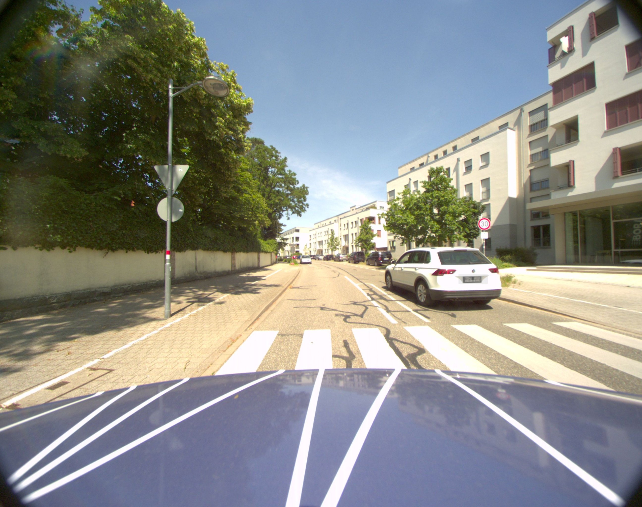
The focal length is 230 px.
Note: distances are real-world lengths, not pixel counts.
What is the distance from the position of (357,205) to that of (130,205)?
2175 inches

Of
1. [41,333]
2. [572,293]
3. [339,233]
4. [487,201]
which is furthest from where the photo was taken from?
[339,233]

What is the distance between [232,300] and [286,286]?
3.69 metres

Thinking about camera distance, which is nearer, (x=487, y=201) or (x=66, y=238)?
(x=66, y=238)

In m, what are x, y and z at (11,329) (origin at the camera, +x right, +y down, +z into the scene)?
(-6.90, 1.62, 5.00)

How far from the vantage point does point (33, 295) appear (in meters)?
5.50

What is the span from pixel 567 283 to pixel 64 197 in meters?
18.0

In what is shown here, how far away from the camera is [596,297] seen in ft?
23.2

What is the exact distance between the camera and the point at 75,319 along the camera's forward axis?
5652 mm

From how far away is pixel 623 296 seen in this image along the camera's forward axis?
23.3 feet

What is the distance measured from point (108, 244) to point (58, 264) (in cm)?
123

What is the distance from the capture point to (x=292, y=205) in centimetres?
3136

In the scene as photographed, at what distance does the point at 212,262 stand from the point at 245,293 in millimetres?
5254

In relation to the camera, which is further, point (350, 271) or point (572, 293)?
point (350, 271)

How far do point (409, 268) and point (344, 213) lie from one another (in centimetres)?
5848

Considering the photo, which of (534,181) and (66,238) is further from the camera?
(534,181)

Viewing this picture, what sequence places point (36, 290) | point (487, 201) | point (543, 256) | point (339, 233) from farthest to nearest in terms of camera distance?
point (339, 233), point (487, 201), point (543, 256), point (36, 290)

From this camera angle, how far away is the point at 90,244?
647 centimetres

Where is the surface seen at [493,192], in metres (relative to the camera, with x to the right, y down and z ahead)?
(18.54, -6.86, 24.40)

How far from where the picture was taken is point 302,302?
7781mm

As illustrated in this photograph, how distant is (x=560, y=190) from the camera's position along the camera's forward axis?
15.0 meters

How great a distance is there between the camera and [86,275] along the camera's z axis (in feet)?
21.7

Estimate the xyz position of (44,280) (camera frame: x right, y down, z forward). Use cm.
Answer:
(-704, 63, 570)
